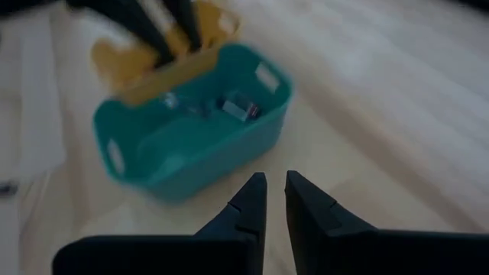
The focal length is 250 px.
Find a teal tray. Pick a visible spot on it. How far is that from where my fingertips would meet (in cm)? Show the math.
Where the fingertips would meet: pixel (271, 181), depth: about 10.9 cm
Teal tray: pixel (170, 149), depth: about 25.0 cm
Forward = object depth - fingertip depth = 25.0 - 10.9 = 14.1 cm
Right of the fingertips: about -8.6 cm
Down from the fingertips: about -0.8 cm
Distance = sqrt(forward^2 + right^2 + down^2) = sqrt(14.1^2 + (-8.6)^2 + (-0.8)^2) = 16.5 cm
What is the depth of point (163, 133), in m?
0.26
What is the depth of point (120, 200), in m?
0.23
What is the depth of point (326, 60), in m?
0.30
